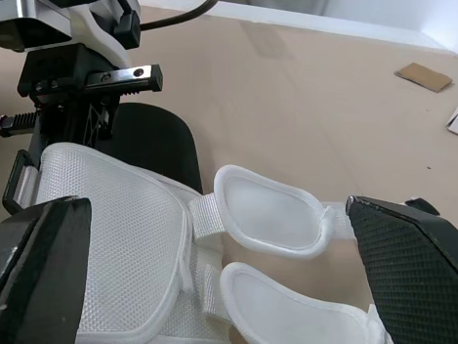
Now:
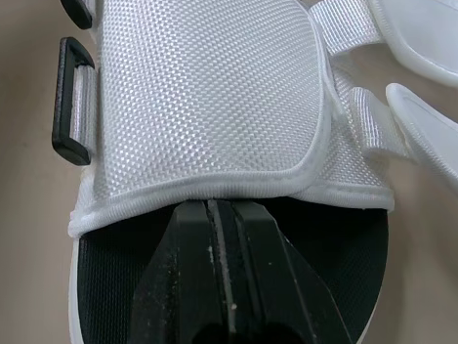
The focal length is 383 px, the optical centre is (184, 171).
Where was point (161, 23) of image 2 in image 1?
hidden
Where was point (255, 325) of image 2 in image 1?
on the gripper
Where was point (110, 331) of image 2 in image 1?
out of view
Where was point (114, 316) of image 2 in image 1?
out of view
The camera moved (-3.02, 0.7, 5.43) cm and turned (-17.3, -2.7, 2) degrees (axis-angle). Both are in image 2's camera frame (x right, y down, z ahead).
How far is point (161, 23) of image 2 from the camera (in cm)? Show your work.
In image 1: hidden, so can't triangulate
Depth by eye ≈ 10.6 cm
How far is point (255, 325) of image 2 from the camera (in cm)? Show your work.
In image 1: it moves with the camera, so can't triangulate
Depth by eye ≈ 5.7 cm
